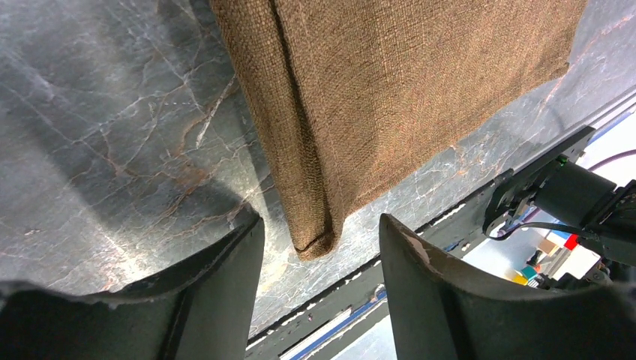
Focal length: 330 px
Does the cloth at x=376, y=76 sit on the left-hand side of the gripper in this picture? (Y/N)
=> N
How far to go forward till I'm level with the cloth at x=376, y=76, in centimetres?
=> 3.8 cm
